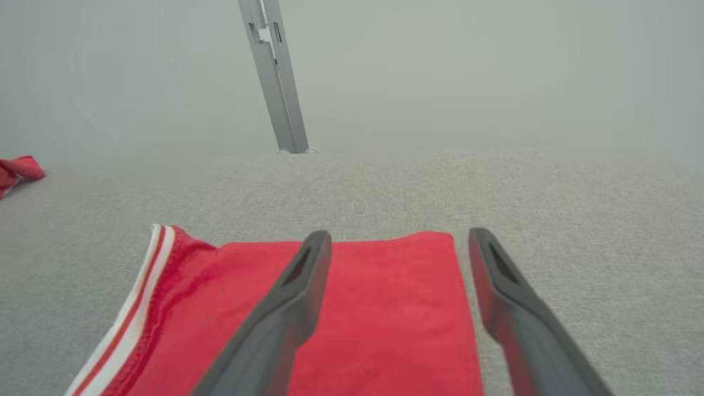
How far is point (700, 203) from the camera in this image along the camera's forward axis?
303mm

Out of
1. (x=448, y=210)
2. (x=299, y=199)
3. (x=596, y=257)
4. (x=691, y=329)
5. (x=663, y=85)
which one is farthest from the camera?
(x=663, y=85)

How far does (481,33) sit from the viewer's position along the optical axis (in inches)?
24.77

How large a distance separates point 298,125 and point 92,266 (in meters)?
0.543

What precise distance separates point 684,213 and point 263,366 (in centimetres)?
39.8

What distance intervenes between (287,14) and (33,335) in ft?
2.044

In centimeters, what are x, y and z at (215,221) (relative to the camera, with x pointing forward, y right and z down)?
(34.8, -13.2, 2.3)

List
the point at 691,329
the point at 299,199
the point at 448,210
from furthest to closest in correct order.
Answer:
the point at 299,199, the point at 448,210, the point at 691,329

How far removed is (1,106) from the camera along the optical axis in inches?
35.88

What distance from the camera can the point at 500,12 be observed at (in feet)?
1.988

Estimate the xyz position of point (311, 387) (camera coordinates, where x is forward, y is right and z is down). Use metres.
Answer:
(0.171, -0.020, 0.095)

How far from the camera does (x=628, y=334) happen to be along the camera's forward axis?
7.71 inches

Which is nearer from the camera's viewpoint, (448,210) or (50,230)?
(448,210)

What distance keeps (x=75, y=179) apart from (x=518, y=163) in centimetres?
58.3

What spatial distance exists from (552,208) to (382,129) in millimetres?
497

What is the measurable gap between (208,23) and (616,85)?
80.6 centimetres

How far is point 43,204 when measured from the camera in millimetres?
435

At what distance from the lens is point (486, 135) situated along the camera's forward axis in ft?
2.382

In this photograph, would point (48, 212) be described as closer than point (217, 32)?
Yes

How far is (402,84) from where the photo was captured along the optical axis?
70.4 cm

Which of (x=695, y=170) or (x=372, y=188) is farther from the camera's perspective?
(x=695, y=170)

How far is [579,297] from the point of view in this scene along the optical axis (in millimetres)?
223

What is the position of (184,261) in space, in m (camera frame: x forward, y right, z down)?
(0.257, -0.120, 0.046)
